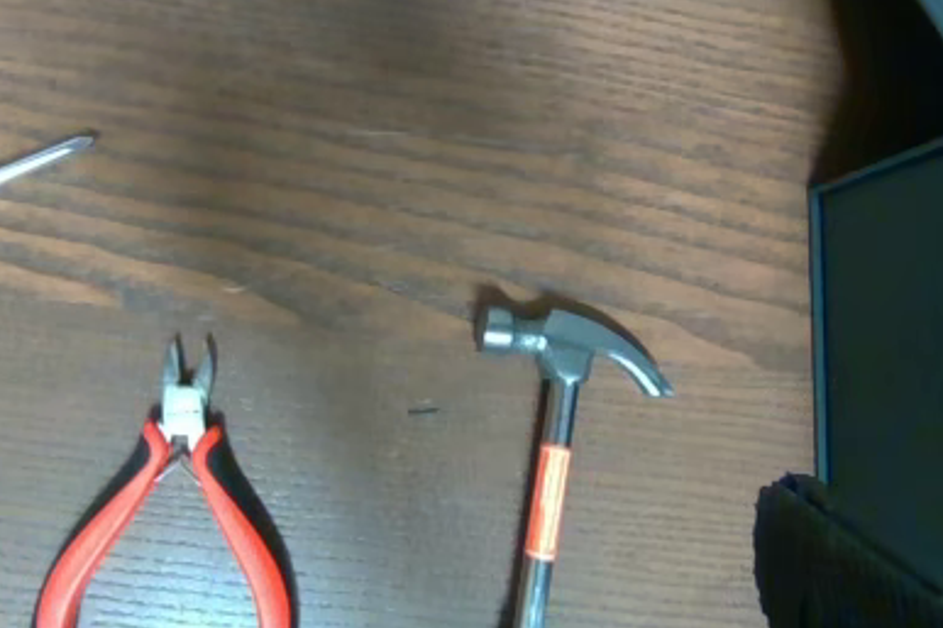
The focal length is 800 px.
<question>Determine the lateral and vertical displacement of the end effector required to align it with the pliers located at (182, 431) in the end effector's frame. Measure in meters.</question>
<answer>left 0.060 meters, down 0.093 meters</answer>
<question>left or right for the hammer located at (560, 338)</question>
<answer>right</answer>
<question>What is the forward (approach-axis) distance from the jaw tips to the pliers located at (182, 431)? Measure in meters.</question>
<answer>about 0.125 meters</answer>
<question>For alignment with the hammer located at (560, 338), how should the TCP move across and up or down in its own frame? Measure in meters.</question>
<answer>right 0.063 meters, down 0.076 meters</answer>
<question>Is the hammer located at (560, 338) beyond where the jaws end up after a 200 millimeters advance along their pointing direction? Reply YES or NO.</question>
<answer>NO</answer>
